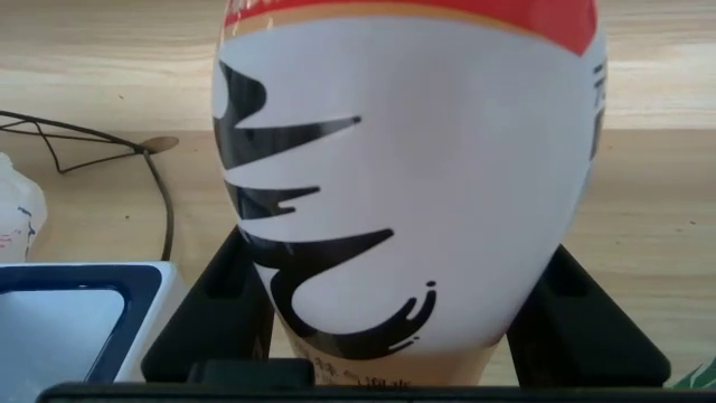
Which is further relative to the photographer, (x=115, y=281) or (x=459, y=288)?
(x=115, y=281)

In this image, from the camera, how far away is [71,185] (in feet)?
1.222

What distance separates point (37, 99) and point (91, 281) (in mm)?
441

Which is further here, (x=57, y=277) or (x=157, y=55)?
(x=157, y=55)

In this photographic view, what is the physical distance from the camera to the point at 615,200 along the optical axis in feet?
0.973

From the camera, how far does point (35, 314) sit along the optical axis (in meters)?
0.152

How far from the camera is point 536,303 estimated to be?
0.082m

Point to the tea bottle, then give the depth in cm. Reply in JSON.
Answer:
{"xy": [404, 168], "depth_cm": 5.8}

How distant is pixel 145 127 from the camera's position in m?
0.469

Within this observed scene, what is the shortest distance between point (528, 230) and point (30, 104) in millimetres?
609

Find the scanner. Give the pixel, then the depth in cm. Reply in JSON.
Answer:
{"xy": [67, 319], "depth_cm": 15.0}

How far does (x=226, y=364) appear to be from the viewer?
2.54 inches

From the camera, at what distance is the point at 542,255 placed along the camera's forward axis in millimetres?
73

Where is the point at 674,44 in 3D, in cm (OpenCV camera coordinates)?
(29.4, -14.7, 33.7)

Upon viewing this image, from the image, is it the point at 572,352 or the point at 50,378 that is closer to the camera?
the point at 572,352

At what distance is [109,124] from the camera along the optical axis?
471mm

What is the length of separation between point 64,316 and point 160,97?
1.177 feet

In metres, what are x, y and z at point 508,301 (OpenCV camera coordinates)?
(0.032, 0.020, 0.077)
